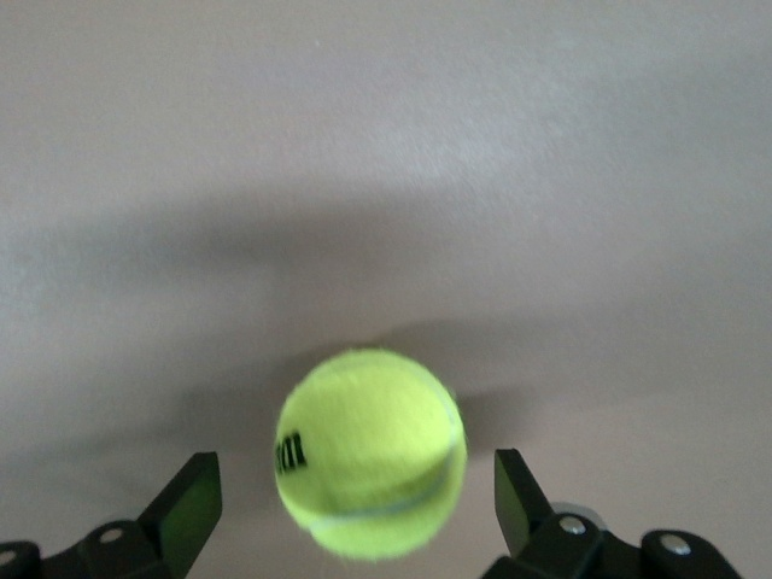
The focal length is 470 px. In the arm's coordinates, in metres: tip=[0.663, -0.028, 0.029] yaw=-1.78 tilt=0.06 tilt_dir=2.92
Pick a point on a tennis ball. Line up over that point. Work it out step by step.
Tennis ball: pixel (370, 440)
Spot straight below the gripper: (358, 461)
Error right in the image ≈ 0.005 m
Error up in the image ≈ 0.018 m
Image right, in the arm's axes = (cos(yaw), sin(yaw)) = (cos(-1.78), sin(-1.78)) = (-0.208, -0.978)
Image up, in the arm's axes = (-sin(yaw), cos(yaw)) = (0.978, -0.208)
Move = error right × image right + error up × image up = 0.005 × (-0.208, -0.978) + 0.018 × (0.978, -0.208) = (0.017, -0.009) m
Target = tip + move = (0.663, -0.028) + (0.017, -0.009) = (0.680, -0.037) m
Length of the move = √(0.017² + (-0.009)²) = 0.019 m
Lined up before moving (within 0.02 m)? 0.019 < 0.02, so yes
